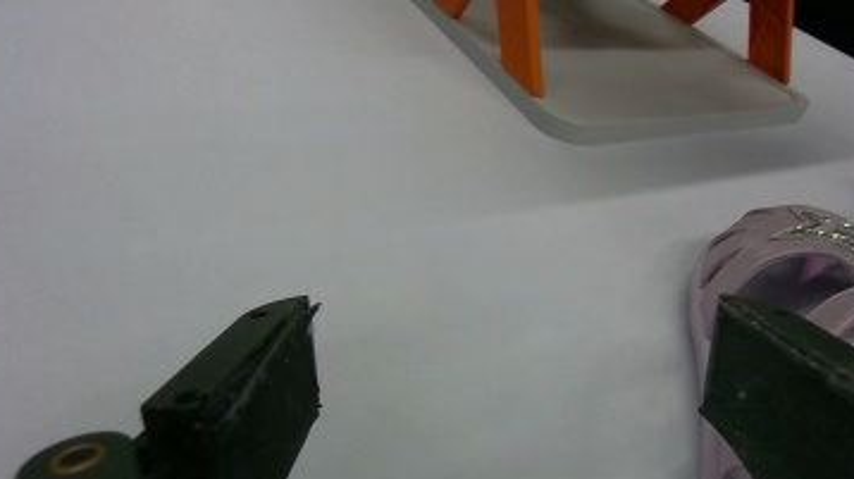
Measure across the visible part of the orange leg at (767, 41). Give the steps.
Physical span ~ 2.9 cm
Edges: (750, 41), (790, 41)
Apparent span = 790 - 750 = 40 px
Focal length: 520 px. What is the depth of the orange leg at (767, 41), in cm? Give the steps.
Depth = focal length * physical span / apparent span = 520 * 2.9 / 40 = 37.7 cm
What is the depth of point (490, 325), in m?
0.183
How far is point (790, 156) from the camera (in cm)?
34.4
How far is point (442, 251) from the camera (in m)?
0.205
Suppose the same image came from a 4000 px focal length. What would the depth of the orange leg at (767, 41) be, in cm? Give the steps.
Depth = focal length * physical span / apparent span = 4000 * 2.9 / 40 = 290.0 cm
